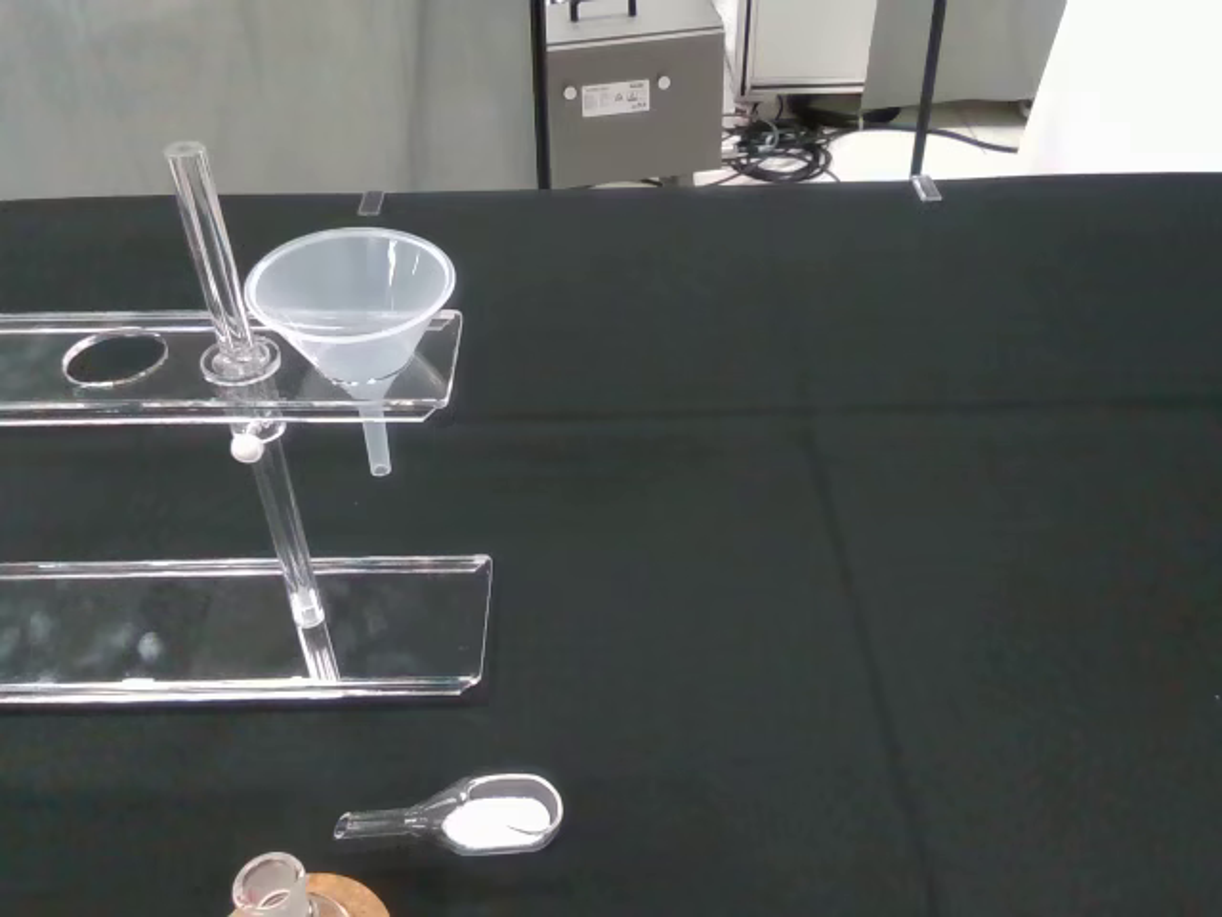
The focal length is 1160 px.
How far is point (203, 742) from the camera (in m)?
0.59
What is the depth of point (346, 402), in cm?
51.3
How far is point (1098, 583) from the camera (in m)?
0.68
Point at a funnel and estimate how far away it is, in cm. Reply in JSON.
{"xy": [350, 297], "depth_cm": 54.0}
